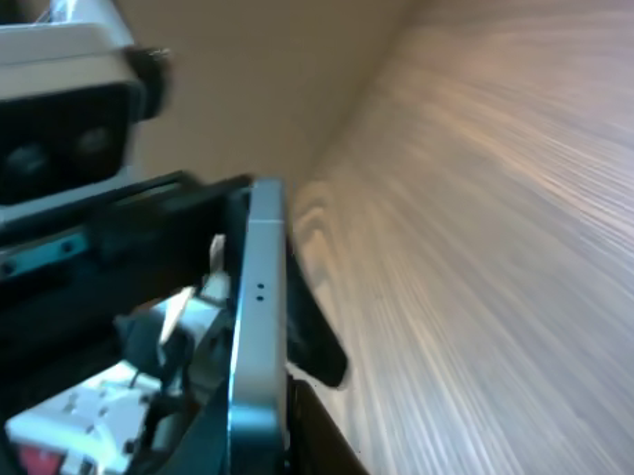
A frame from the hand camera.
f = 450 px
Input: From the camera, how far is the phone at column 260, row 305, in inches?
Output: I'd estimate 3.3 inches.
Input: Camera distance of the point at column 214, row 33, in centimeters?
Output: Roughly 71.6 centimeters.
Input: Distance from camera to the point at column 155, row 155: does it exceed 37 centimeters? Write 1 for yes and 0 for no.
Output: 1
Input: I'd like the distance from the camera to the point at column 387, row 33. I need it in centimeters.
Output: Around 76.6 centimeters.
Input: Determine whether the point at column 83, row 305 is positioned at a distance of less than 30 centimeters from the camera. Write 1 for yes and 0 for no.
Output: 1
